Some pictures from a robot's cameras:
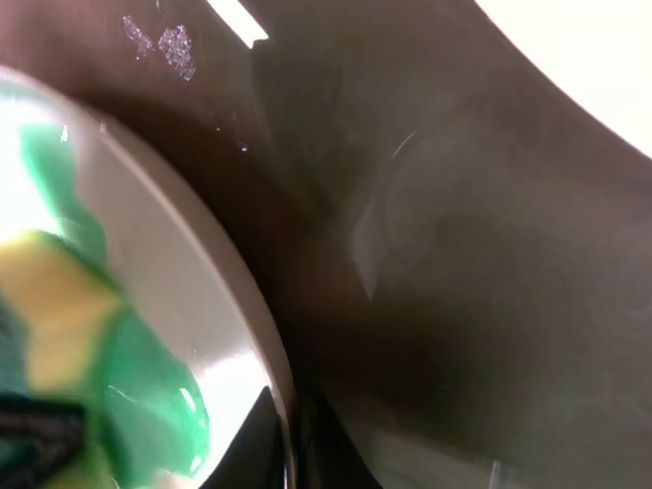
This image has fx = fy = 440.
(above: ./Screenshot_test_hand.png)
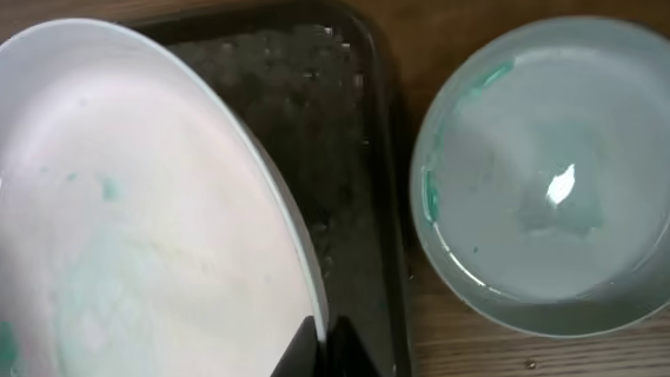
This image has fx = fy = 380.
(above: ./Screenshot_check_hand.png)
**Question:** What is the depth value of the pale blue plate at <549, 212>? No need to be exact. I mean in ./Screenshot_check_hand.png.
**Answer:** 247 mm

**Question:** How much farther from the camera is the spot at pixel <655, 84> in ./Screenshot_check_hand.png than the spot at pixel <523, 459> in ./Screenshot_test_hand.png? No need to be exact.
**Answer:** 153 mm

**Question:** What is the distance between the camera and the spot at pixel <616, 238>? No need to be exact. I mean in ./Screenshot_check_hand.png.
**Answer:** 245 mm

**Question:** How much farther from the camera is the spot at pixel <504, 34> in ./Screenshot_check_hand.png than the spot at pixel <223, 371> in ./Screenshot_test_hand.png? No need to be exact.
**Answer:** 120 mm

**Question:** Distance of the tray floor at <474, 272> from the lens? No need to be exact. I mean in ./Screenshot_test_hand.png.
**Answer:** 80 mm

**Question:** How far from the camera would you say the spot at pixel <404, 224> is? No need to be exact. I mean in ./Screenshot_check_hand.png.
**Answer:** 252 mm

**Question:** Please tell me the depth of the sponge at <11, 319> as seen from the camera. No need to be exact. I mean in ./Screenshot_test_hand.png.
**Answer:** 105 mm

